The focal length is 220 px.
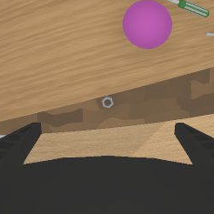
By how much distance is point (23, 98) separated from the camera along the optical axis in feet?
1.151

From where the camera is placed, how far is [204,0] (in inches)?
11.63

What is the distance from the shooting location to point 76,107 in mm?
356

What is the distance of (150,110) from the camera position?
0.357 m

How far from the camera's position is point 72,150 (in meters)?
1.171

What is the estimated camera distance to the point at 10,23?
1.017ft

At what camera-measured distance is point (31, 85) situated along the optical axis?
0.343 meters
